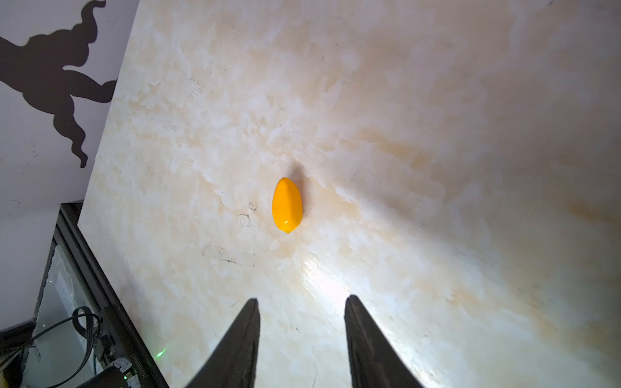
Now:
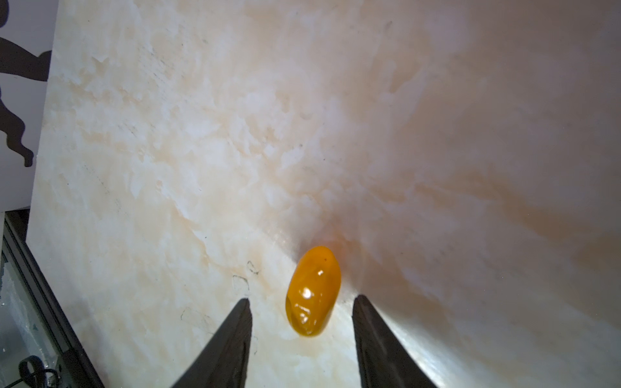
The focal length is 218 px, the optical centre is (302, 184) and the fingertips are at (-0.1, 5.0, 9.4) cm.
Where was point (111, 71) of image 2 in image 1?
[161, 91]
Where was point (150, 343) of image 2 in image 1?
[178, 281]
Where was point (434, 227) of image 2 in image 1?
[349, 161]
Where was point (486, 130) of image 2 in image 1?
[370, 107]
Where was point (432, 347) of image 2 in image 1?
[353, 231]
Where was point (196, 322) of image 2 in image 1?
[213, 255]
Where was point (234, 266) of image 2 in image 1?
[240, 208]
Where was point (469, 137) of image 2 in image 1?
[362, 111]
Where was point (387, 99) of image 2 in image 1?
[324, 95]
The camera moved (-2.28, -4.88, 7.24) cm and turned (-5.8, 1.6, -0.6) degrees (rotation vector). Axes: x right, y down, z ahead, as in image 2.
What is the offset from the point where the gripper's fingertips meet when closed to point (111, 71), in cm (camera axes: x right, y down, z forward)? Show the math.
Match in image 1: (161, 91)
Lens distortion: small
Without the rotation = (161, 91) rotated by (5.8, -1.6, 0.6) degrees = (146, 60)
Disparity in x = 146 - 111 = 35 px
Pixels from centre = 146 - 302 = -156 px
Depth = (focal length · move right - pixels from centre · move ahead) / disparity = (218 · (-2.28) - (-156) · 7.24) / 35 = (-497.04 - (-1129.44)) / 35 = 632.4 / 35 = 18.1 cm
Right of the camera ≈ -15.9 cm
Down from the camera ≈ -8.8 cm
From the fingertips = (right, down, depth) - fingertips = (-15.9, -8.8, 18.1) - (-0.1, 5.0, 9.4) = (-15.8, -13.8, 8.7) cm
Would closing now pinch that exact spot? no
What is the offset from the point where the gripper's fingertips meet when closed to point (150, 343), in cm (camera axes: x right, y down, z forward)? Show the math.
Match in image 1: (178, 281)
Lens distortion: small
Without the rotation = (178, 281) rotated by (5.8, -1.6, 0.6) degrees = (174, 256)
Disparity in y = 256 - 343 = -87 px
Pixels from centre = 256 - 184 = 72 px
Depth = (focal length · move down - pixels from centre · move ahead) / disparity = (218 · (-4.88) - 72 · 7.24) / (-87) = (-1063.84 - 521.28) / (-87) = -1585.12 / (-87) = 18.2 cm
Right of the camera ≈ -12.6 cm
Down from the camera ≈ 12.5 cm
From the fingertips = (right, down, depth) - fingertips = (-12.6, 12.5, 18.2) - (-0.1, 5.0, 9.4) = (-12.5, 7.5, 8.8) cm
Would closing now pinch that exact spot? no
